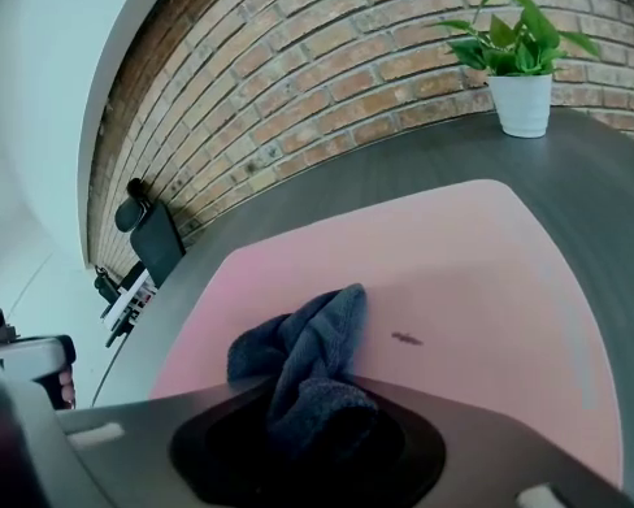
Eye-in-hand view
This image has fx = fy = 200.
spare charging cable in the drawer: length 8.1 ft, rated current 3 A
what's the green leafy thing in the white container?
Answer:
a potted plant
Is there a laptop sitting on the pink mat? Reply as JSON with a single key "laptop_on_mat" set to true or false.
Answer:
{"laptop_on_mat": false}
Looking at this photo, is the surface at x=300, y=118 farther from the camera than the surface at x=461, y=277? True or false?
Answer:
true
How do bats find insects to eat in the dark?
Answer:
Most insect-eating bats use echolocation, making high-pitched calls and listening for the echoes.
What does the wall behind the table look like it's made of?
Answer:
It looks like it's made of brick.
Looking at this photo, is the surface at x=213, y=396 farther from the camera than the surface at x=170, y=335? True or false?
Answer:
false
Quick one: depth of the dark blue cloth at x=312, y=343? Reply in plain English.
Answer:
It's roughly 10.3 cm from the lens.
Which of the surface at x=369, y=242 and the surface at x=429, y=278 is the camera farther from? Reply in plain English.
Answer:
Farther: the surface at x=369, y=242
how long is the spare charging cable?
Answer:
8.1 ft
